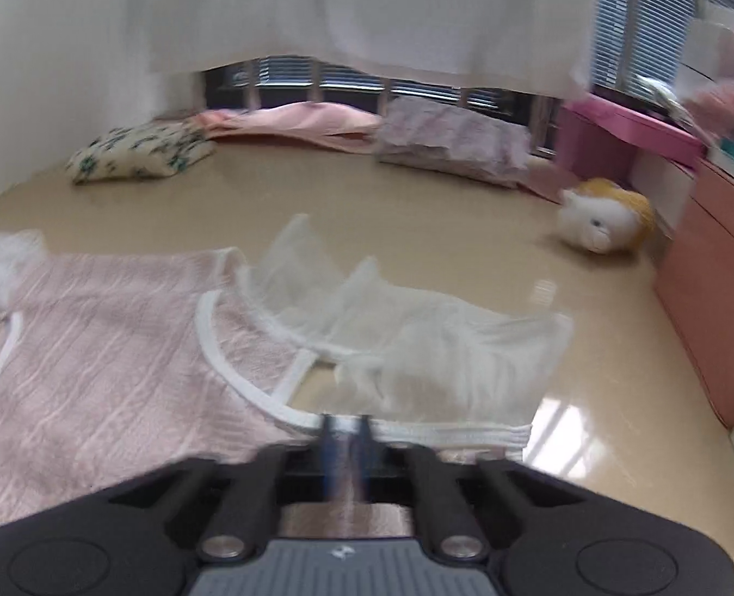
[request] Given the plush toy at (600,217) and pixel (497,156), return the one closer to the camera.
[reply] The plush toy at (600,217) is closer.
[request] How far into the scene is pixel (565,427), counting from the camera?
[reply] The depth is 18.3 centimetres.
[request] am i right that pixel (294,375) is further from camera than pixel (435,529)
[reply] yes
